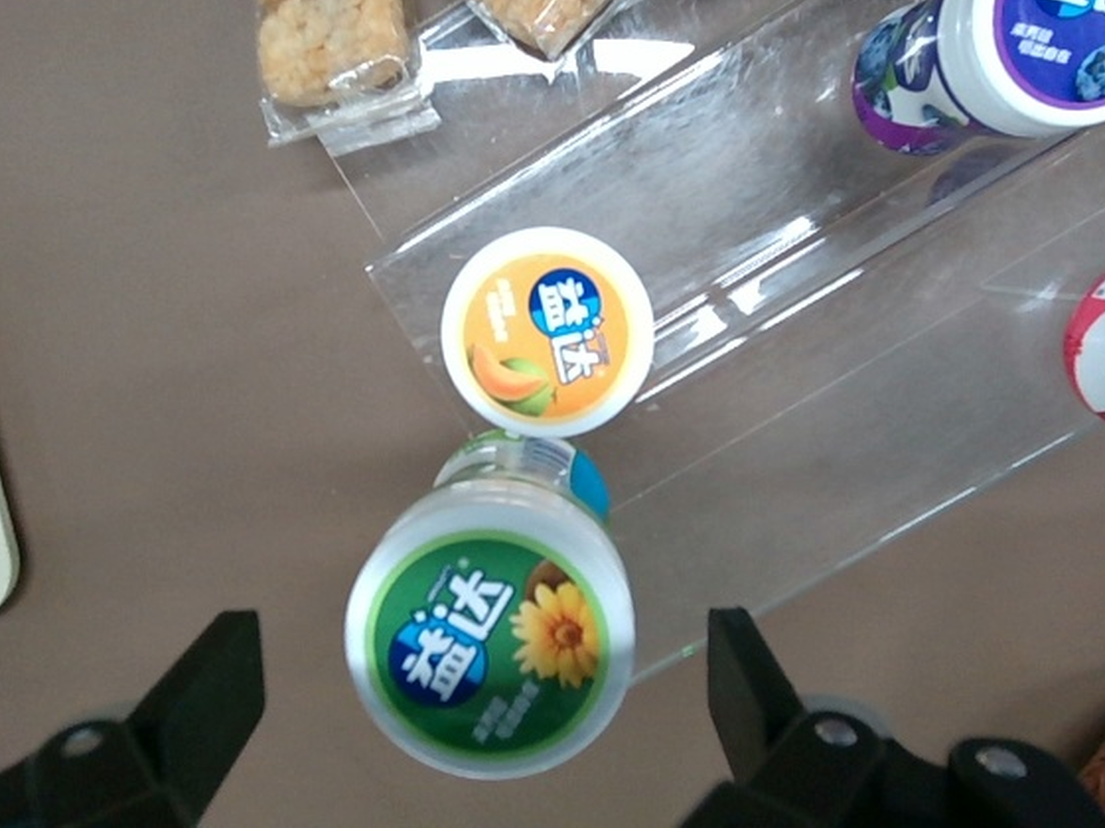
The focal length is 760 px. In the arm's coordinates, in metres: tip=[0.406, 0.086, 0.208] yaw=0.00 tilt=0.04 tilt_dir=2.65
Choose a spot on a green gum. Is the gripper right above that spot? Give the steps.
Green gum: pixel (490, 649)
Where the gripper would land: (491, 616)
Offset right in the picture ≈ 0.001 m
Offset up in the picture ≈ 0.000 m
Picture right, in the arm's axes = (cos(yaw), sin(yaw)) = (cos(0.00), sin(0.00)) = (1.000, 0.000)
Picture up, in the arm's axes = (-sin(yaw), cos(yaw)) = (0.000, 1.000)
Move = offset right × picture right + offset up × picture up = 0.001 × (1.000, 0.000) + 0.000 × (0.000, 1.000) = (0.001, 0.000) m
Target = tip + move = (0.406, 0.086) + (0.001, 0.000) = (0.407, 0.086) m
Distance to move = √(0.001² + 0.000²) = 0.001 m
Lined up (within 0.02 m)? 0.001 < 0.02, so yes
